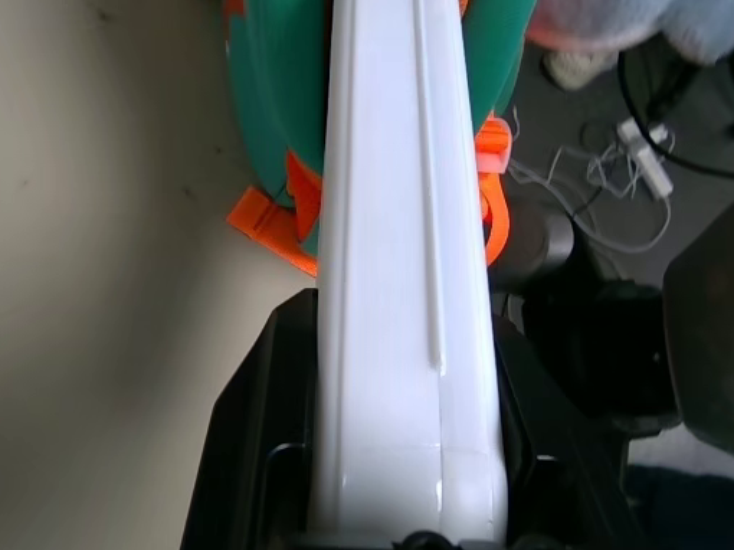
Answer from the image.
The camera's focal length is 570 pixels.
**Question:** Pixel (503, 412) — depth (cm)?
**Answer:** 9.2

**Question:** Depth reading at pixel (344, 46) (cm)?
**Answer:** 11.9

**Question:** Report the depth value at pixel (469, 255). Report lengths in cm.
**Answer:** 10.0

